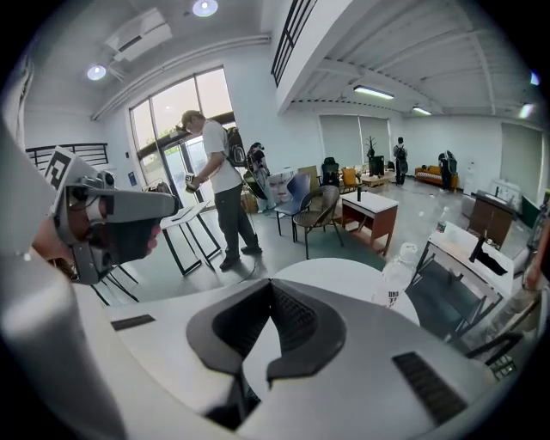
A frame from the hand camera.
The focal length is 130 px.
Estimate the camera's range to the point at (x=351, y=243).
A. 4.8 m
B. 1.4 m
C. 0.8 m
D. 2.6 m
Answer: B.
If I'm looking through this camera, how far away is the point at (x=276, y=229)?
A. 2.1 m
B. 3.0 m
Answer: A.
What's the straight distance from the point at (x=210, y=290) over to the point at (x=358, y=106)?
A. 1.5 m
B. 5.8 m
C. 2.9 m
D. 11.5 m
Answer: B.
Can you tell how far the point at (x=383, y=157) is from the camera?
A. 3.3 m
B. 1.8 m
Answer: A.
If I'm looking through this camera, how far away is the point at (x=210, y=290)?
A. 9.2 m
B. 1.2 m
C. 4.7 m
D. 2.4 m
Answer: B.
How far is the point at (x=383, y=157) from the point at (x=306, y=148)?
A. 1.3 m
B. 2.7 m
Answer: B.
How much distance separates the camera from the point at (x=306, y=148)?
A. 1.8 m
B. 0.5 m
C. 3.4 m
D. 1.0 m
Answer: C.
